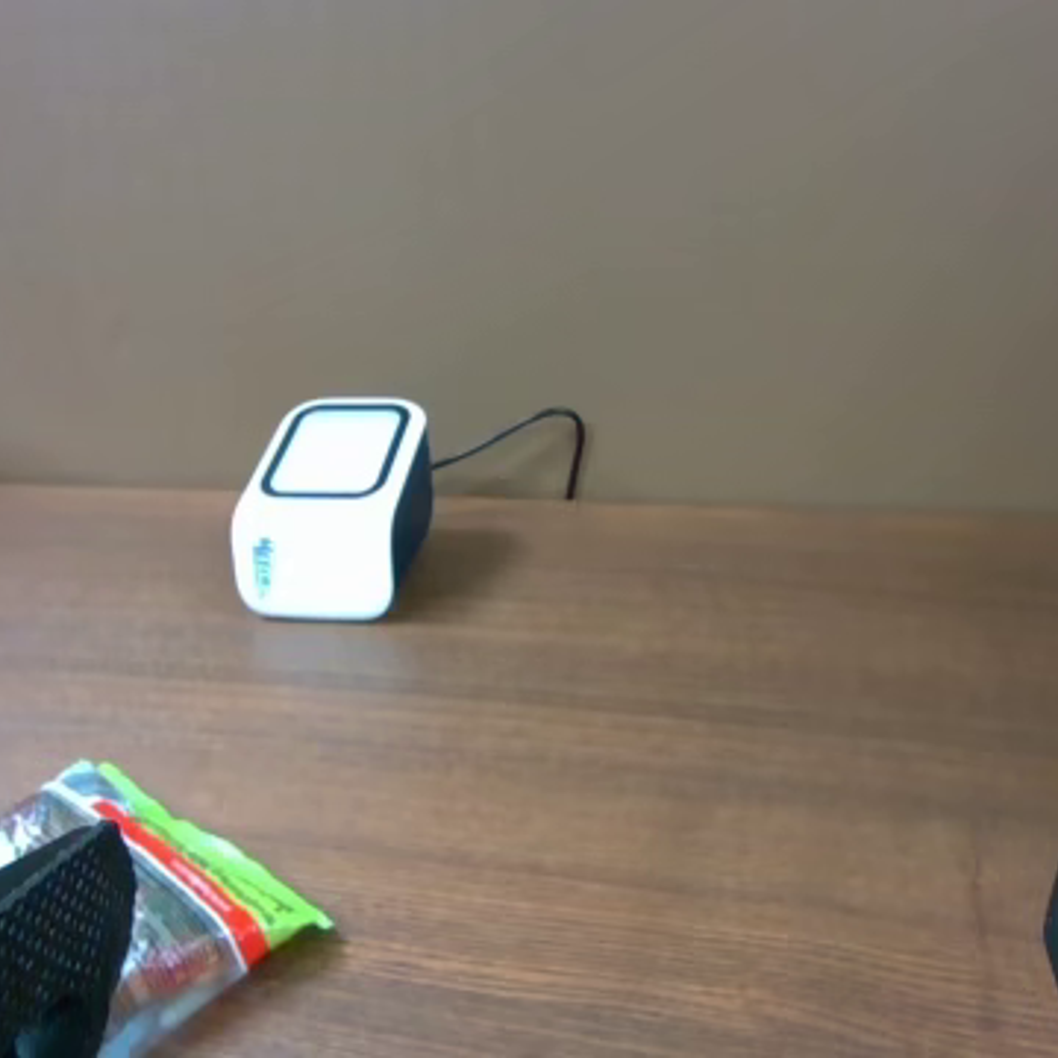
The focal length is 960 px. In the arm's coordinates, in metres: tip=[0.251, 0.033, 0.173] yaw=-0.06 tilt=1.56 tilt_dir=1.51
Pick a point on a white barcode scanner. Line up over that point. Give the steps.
White barcode scanner: pixel (336, 501)
Going straight down, the gripper lands: below the image
Offset right in the image ≈ -0.141 m
Offset up in the image ≈ 0.389 m
Image right, in the arm's axes = (cos(yaw), sin(yaw)) = (cos(-0.06), sin(-0.06)) = (0.998, -0.060)
Image up, in the arm's axes = (-sin(yaw), cos(yaw)) = (0.060, 0.998)
Move = offset right · image right + offset up · image up = -0.141 · (0.998, -0.060) + 0.389 · (0.060, 0.998) = (-0.117, 0.397) m
Goal = tip + move = (0.251, 0.033) + (-0.117, 0.397) = (0.134, 0.430) m
Length of the move = √((-0.117)² + 0.397²) = 0.414 m
Lined up to begin with (within 0.02 m)? 0.414 ≥ 0.02, so no
